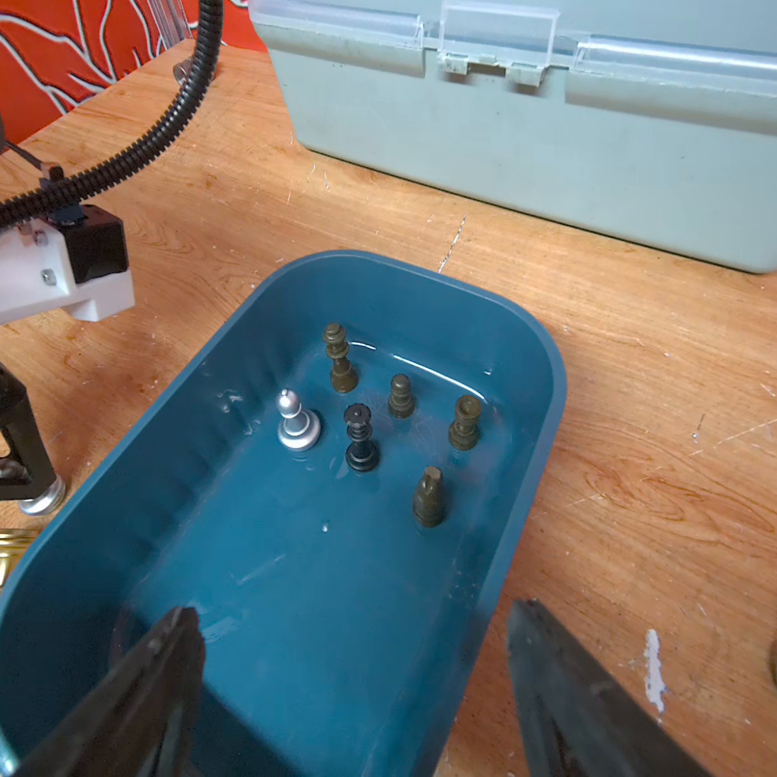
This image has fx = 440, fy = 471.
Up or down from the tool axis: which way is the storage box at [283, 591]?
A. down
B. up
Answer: A
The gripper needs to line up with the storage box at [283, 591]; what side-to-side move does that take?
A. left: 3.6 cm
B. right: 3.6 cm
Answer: A
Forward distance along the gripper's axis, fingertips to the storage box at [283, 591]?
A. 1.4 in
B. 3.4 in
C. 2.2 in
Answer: B
